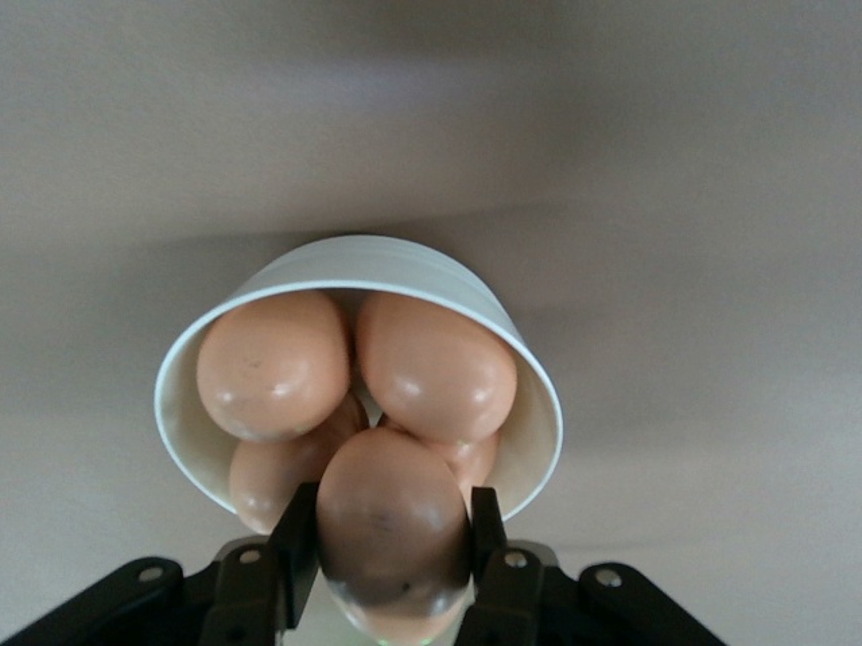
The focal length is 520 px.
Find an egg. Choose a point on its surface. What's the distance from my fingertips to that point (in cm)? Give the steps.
Where the fingertips would meet: at (400, 514), depth ≈ 16.4 cm
Egg: at (392, 529), depth ≈ 12.6 cm
Ahead = object depth − fingertip depth = 12.6 − 16.4 = -3.8 cm
Right of the fingertips ≈ 0.1 cm
Down from the fingertips ≈ -1.0 cm
Total distance = √(ahead² + right² + down²) = √((-3.8)² + 0.1² + (-1.0)²) = 3.9 cm
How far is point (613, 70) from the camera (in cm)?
13.4
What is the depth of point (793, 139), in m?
0.144
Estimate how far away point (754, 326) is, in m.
0.184
